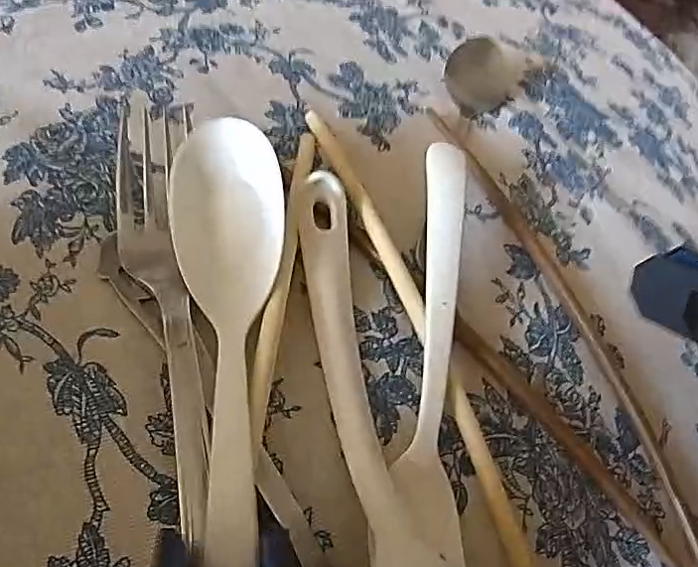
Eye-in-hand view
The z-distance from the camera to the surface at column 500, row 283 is eight inches.
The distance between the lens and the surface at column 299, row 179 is eight inches.
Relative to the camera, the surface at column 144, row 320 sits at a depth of six inches.
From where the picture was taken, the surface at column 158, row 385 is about six inches away.
